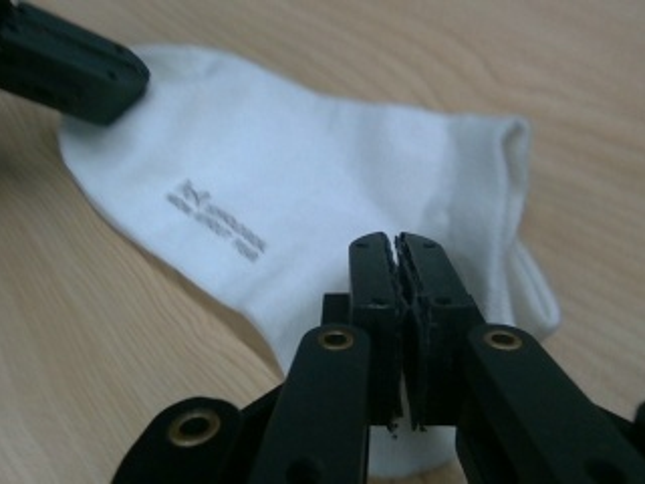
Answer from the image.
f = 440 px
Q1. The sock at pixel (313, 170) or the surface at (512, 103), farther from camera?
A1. the surface at (512, 103)

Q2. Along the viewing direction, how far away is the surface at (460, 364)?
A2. 7.4 cm

